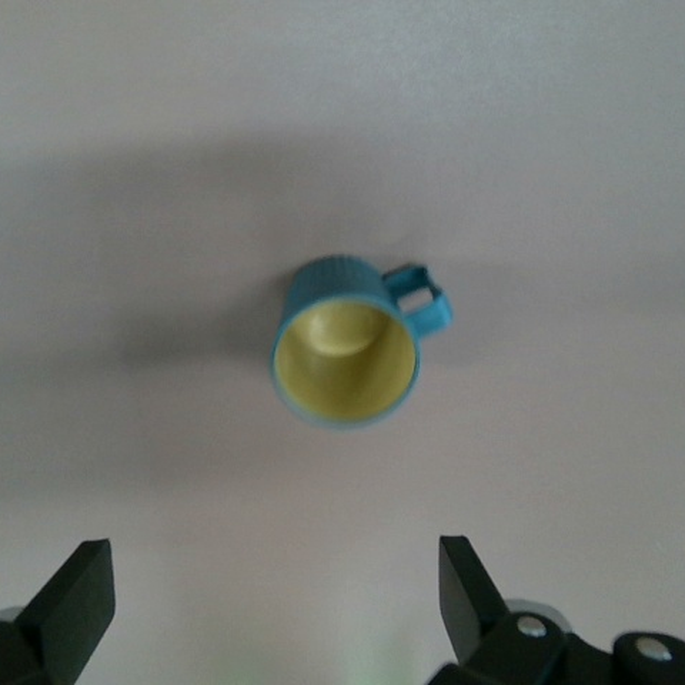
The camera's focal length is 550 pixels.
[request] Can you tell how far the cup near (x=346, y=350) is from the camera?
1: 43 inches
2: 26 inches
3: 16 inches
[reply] 3
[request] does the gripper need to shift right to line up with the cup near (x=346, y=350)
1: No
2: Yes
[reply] 2
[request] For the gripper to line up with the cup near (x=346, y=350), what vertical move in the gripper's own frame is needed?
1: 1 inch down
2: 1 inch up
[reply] 2
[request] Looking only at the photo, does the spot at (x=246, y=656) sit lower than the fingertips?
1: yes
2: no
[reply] 1
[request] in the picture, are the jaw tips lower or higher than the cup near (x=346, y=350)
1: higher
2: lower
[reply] 2
